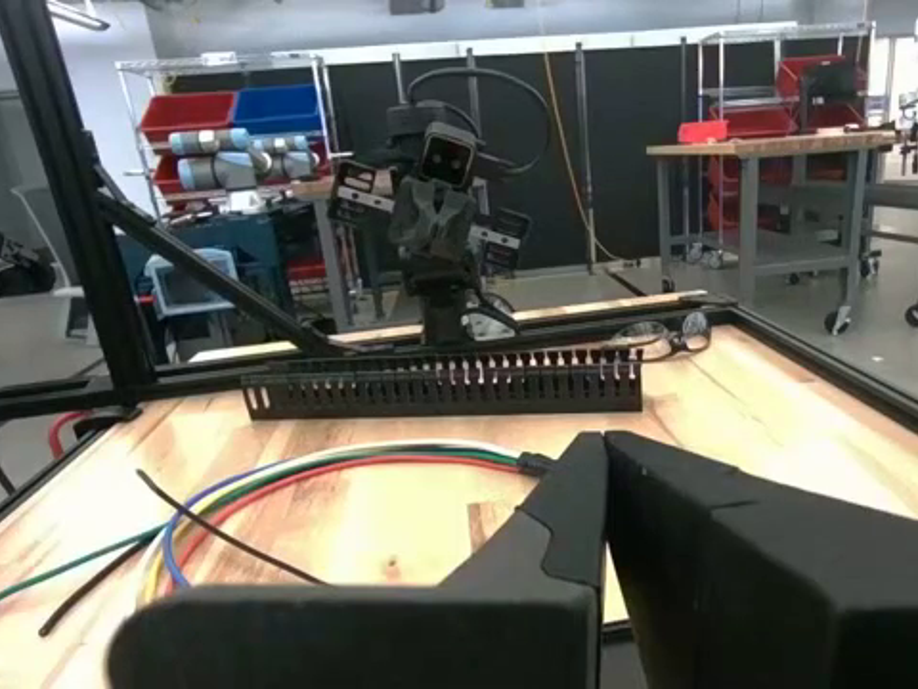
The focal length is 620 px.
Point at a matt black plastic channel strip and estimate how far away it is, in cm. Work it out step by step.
Pixel: (553, 381)
Edges: (243, 388), (641, 379)
Apparent span = √((641 − 243)² + (388 − 379)²) = 398 px
Physical span ≈ 40.6 cm
Distance = focal length × physical span / apparent span = 620 × 40.6 / 398 = 63.2 cm
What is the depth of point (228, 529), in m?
0.445
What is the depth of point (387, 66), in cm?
451.4
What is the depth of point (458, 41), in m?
4.555
